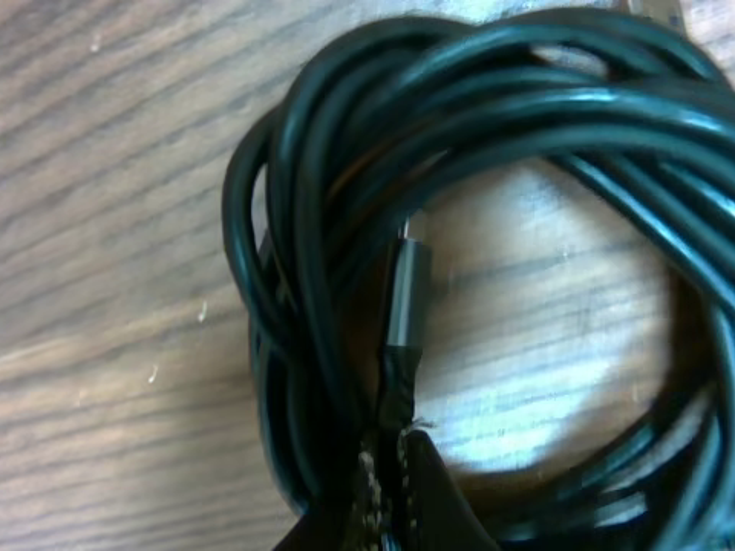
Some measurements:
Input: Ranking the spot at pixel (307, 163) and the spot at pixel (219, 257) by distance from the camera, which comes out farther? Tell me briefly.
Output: Probably the spot at pixel (219, 257).
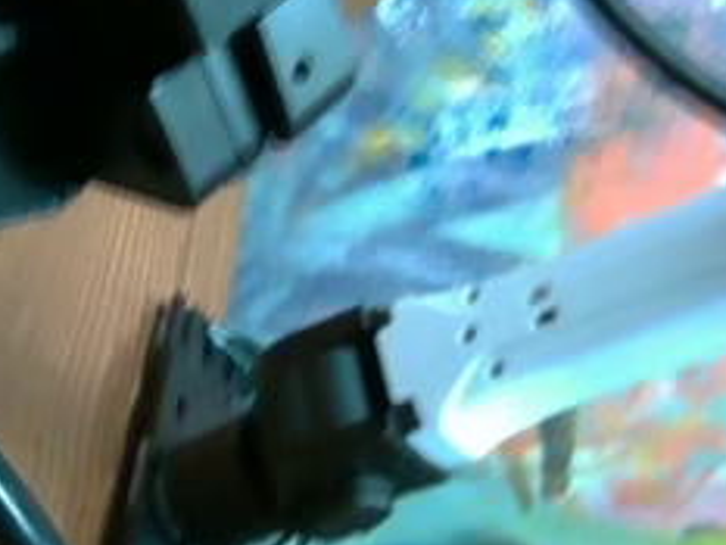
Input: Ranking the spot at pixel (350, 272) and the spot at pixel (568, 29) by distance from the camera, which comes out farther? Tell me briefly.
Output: Probably the spot at pixel (350, 272).
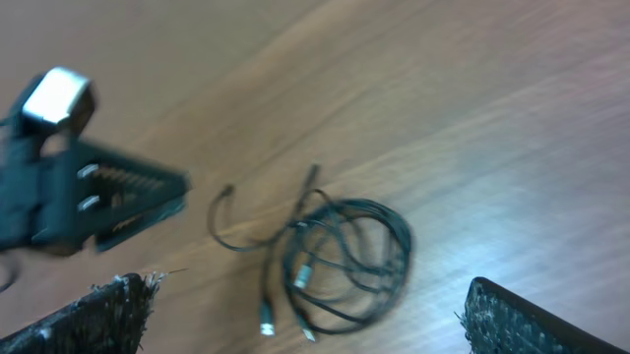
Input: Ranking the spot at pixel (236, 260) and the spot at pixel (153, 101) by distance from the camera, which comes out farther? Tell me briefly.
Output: Probably the spot at pixel (153, 101).
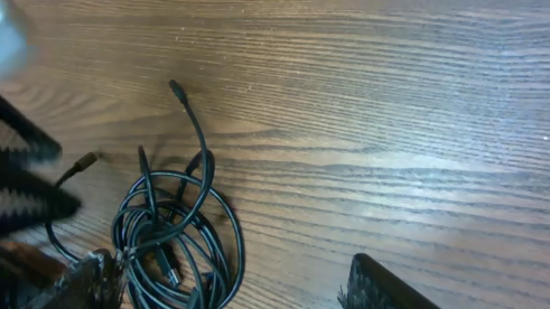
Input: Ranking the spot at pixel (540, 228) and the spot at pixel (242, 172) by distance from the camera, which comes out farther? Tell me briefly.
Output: Probably the spot at pixel (242, 172).
